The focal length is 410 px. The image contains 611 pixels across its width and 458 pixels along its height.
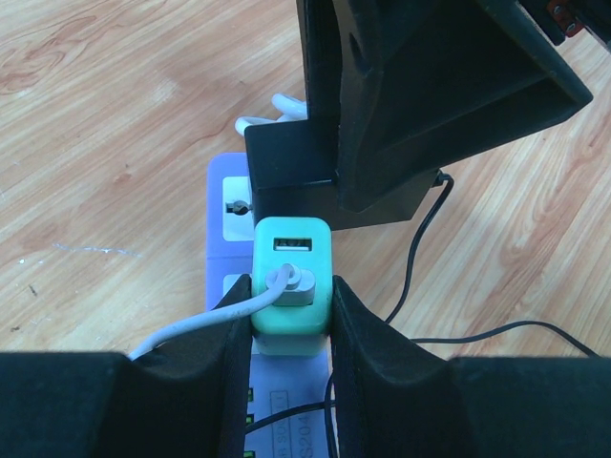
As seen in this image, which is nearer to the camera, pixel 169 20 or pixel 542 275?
pixel 542 275

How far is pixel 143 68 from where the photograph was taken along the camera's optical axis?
0.26 m

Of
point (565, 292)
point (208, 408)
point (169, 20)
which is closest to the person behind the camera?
point (208, 408)

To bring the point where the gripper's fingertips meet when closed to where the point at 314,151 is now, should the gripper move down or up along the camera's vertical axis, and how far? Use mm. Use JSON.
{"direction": "up", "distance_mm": 48}

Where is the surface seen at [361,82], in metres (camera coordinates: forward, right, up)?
(0.090, 0.012, 0.032)

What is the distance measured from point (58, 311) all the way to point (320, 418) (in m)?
0.13

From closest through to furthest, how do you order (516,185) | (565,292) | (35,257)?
1. (35,257)
2. (565,292)
3. (516,185)

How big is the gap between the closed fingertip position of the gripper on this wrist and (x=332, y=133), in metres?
0.06

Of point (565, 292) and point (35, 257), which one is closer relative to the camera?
point (35, 257)

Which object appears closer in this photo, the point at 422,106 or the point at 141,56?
the point at 422,106

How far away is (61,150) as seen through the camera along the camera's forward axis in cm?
22.8

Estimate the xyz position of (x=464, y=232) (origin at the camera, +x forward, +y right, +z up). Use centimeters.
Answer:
(23.3, 8.9, -0.2)

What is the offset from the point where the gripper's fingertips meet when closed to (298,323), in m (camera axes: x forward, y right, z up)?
(-0.028, 0.001, -0.008)

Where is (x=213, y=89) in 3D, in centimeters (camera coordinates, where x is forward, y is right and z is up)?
(25.9, -5.8, 8.8)

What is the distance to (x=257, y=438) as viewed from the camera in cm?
14.1

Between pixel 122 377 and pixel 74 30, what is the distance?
0.30m

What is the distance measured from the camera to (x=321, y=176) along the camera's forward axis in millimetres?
146

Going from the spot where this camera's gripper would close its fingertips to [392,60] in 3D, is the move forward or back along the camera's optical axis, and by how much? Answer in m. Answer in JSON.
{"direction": "back", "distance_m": 0.055}

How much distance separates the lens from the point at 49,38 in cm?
26.2

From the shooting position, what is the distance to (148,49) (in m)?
0.27

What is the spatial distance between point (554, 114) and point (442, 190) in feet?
0.44

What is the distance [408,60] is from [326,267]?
0.06m

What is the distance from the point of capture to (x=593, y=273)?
23.0 centimetres

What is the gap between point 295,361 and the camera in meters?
0.15

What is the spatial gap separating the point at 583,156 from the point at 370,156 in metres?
0.22

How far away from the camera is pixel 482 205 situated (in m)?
0.24

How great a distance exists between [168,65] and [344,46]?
0.683 ft
